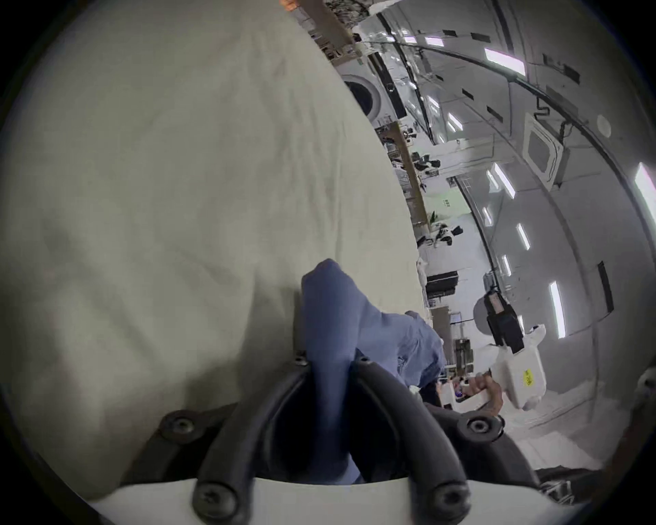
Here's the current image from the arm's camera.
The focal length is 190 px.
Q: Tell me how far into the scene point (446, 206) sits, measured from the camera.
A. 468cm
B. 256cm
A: A. 468cm
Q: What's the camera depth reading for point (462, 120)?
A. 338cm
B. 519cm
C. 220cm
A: B. 519cm
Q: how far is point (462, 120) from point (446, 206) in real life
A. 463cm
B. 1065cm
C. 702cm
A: A. 463cm
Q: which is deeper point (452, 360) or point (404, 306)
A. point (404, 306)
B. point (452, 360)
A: B. point (452, 360)
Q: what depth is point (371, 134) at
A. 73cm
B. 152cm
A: A. 73cm
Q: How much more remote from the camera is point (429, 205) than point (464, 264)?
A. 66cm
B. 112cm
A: A. 66cm
